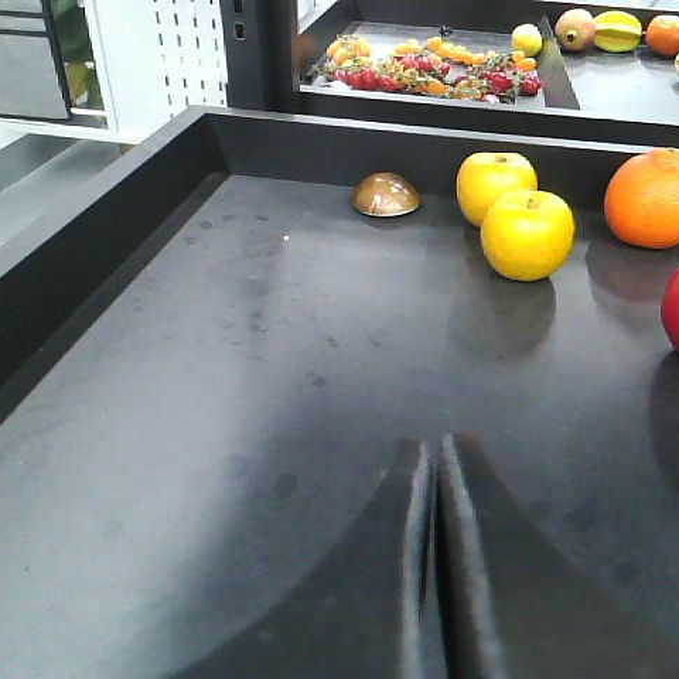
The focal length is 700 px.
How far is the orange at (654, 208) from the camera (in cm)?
68.6
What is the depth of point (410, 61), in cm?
118.7
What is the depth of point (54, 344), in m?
0.508
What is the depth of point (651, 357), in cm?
55.3
